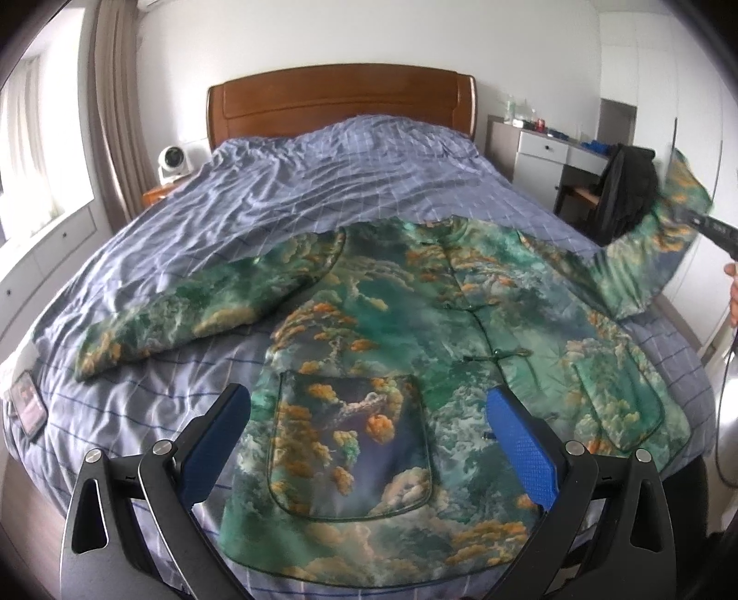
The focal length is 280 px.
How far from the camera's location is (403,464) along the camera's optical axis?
8.55 inches

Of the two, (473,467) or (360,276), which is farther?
(360,276)

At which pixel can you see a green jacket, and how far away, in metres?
(415, 351), 0.313 metres

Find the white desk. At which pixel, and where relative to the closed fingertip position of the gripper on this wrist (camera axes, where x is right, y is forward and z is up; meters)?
(543, 152), offset (1.145, 1.257, 1.043)

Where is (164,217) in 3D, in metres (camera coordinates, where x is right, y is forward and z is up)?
(-0.648, 0.712, 0.291)

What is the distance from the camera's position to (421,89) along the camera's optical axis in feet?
4.765

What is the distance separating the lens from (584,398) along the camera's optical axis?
0.805ft

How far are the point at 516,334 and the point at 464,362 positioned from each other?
0.304 feet

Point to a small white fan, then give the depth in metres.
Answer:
[172, 160], 1.539 metres

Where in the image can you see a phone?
[28,401]

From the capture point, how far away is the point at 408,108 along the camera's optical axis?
152.7 centimetres

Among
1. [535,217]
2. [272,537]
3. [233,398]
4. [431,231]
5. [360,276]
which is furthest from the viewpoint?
[535,217]

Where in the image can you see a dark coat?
[628, 189]

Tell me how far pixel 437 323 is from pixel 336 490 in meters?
0.229

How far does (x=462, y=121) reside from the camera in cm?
157.7

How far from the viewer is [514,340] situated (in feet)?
1.050

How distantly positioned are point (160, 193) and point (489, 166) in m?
2.010

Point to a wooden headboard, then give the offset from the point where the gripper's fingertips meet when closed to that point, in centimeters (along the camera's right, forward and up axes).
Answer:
(342, 100), offset (-15.7, 134.5, 136.2)

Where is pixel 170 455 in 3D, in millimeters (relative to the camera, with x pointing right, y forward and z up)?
(-57, 60, -43)

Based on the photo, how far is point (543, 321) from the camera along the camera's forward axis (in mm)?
348

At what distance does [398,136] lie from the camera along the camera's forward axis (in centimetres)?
132.9

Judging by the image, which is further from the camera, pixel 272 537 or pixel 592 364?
pixel 592 364

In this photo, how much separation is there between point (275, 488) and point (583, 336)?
0.418 metres
